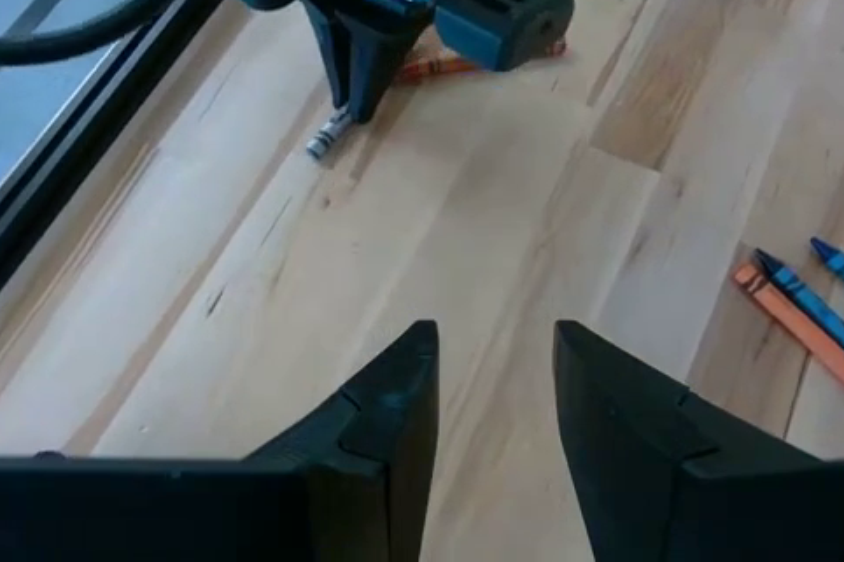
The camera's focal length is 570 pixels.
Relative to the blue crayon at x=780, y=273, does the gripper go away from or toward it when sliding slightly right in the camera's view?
toward

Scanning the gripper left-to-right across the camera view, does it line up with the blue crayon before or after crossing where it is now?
after

